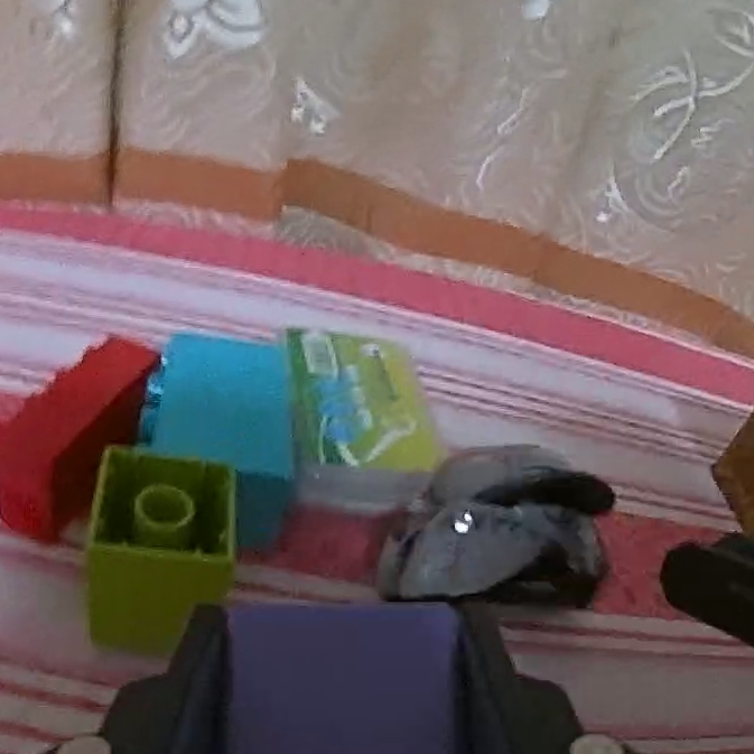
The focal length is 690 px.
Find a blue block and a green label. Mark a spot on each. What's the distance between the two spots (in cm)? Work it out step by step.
Blue block: pixel (226, 396), depth ~ 19.9 cm
Green label: pixel (357, 400), depth ~ 22.3 cm
Gap in the image plane ~ 3.9 cm
Depth gap = 22.3 - 19.9 = 2.4 cm
Total distance = sqrt(gap in the image plane**2 + depth gap**2) = sqrt(3.9**2 + 2.4**2) = 4.6 cm
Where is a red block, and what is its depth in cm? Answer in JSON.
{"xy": [46, 450], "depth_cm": 16.1}
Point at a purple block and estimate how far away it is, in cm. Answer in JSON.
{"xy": [345, 744], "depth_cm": 10.1}
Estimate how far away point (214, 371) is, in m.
0.206
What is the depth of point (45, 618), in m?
0.161
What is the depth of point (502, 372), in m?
0.316
